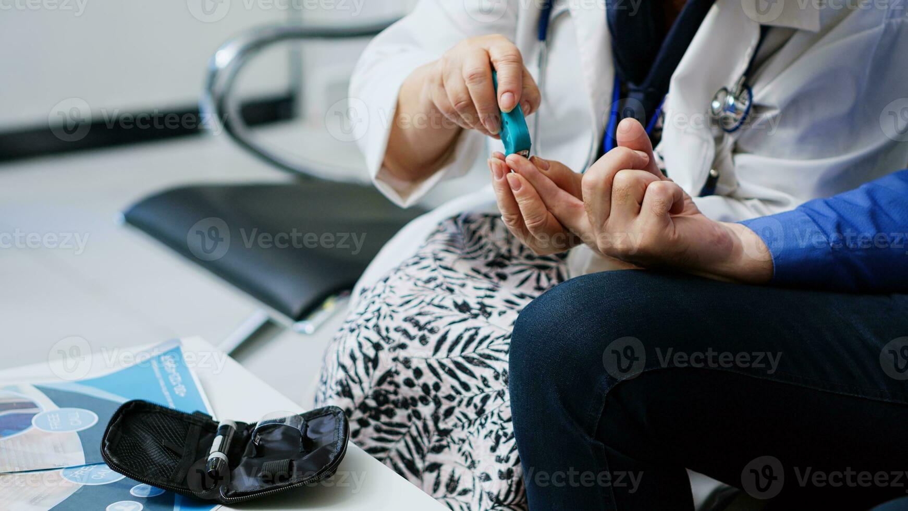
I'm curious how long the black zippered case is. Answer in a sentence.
I'd say 18.7 centimetres.

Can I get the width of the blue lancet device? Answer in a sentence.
I'd say 2.4 centimetres.

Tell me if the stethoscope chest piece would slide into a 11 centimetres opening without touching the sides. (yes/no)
Yes

